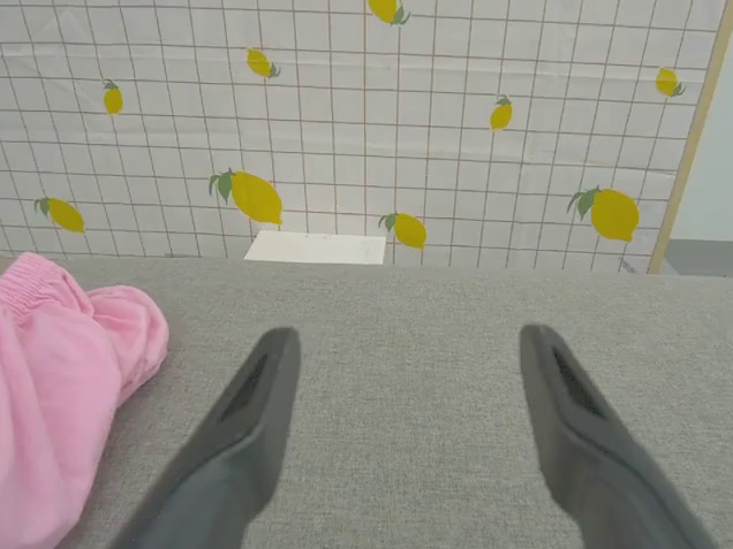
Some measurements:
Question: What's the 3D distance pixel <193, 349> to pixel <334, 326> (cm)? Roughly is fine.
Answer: approximately 9cm

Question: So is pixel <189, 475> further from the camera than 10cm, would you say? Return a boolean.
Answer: false

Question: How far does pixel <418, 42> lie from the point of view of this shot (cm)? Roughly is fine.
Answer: approximately 81cm

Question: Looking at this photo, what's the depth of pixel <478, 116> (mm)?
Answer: approximately 856mm

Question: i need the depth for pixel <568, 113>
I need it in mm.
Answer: approximately 840mm

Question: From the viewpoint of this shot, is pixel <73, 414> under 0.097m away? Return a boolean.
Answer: false

